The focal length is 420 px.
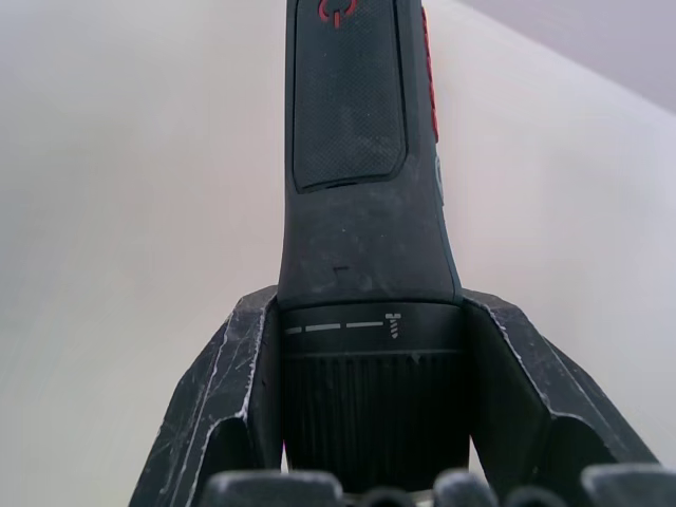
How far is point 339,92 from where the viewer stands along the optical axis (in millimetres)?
91

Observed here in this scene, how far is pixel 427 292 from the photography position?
7.6 cm

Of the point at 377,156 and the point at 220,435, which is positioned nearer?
the point at 220,435

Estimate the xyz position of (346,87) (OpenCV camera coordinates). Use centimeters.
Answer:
(0.1, -3.7, 9.1)

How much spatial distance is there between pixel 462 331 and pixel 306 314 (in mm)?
30

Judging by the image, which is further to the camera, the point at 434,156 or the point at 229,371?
the point at 434,156

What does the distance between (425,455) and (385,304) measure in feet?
0.090

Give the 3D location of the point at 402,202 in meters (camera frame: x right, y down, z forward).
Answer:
(0.012, -0.010, 0.083)

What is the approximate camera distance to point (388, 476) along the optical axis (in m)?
0.072

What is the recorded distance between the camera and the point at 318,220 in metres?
0.084

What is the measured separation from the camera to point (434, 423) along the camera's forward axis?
0.074 metres

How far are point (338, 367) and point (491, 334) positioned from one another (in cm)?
2.7

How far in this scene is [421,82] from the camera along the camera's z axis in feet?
0.304

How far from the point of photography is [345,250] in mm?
80

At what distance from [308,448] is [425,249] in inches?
1.66

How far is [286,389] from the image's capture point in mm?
78

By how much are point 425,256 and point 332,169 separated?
0.087 ft

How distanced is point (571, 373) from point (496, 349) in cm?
1.2

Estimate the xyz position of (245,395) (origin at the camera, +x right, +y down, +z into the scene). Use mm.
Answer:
(-14, 21, 61)

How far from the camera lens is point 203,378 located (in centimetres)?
6.5
